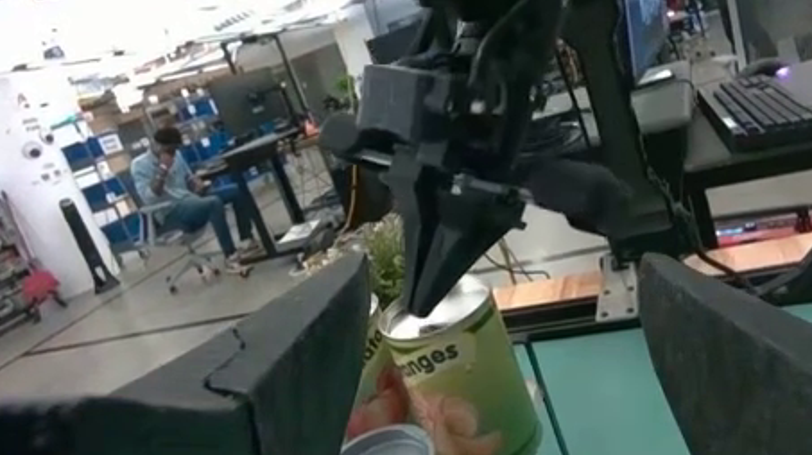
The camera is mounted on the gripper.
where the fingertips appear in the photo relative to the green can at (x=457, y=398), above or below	above
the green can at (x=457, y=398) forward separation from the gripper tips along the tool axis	14.7 centimeters
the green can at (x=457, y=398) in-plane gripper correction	0.8 centimeters left / 15.5 centimeters down
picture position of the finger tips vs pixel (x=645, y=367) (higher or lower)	higher
